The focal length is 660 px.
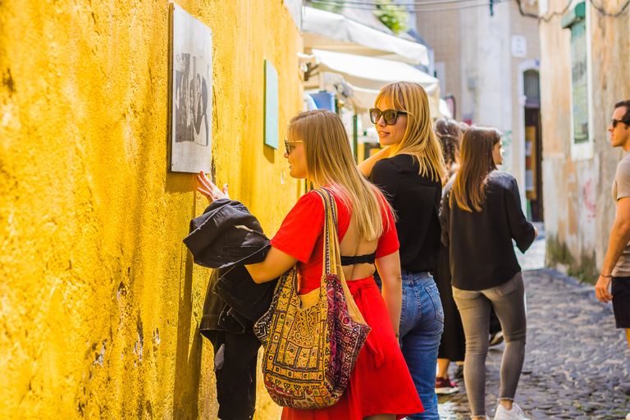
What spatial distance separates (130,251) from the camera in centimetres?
189

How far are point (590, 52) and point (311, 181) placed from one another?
9.25 metres

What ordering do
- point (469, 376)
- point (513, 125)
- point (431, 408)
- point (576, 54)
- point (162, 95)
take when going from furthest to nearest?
1. point (513, 125)
2. point (576, 54)
3. point (469, 376)
4. point (431, 408)
5. point (162, 95)

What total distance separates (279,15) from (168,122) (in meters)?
2.46

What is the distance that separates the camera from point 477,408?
4.01 meters

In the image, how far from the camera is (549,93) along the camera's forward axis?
13.0 m

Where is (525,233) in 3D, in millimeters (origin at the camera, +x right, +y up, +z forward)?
(1279, -142, 3996)

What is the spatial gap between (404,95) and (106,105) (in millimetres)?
1628

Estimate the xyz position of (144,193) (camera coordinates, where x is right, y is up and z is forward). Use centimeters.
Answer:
(-52, 5, 202)

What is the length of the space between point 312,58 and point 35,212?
5185 millimetres

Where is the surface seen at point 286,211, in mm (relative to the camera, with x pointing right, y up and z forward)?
(-205, -9, 4762)

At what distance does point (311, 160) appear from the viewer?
7.79ft

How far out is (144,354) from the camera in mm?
2021

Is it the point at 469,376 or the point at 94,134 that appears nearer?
the point at 94,134

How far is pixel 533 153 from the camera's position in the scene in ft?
78.7

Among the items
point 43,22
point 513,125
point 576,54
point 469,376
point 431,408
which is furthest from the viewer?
point 513,125

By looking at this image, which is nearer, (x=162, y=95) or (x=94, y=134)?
(x=94, y=134)

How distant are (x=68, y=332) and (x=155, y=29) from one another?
1042 millimetres

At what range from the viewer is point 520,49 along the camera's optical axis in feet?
71.1

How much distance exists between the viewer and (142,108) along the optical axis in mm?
2006

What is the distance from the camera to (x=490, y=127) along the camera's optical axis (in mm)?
4176

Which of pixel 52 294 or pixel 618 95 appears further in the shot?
pixel 618 95

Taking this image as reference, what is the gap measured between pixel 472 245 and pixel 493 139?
68cm
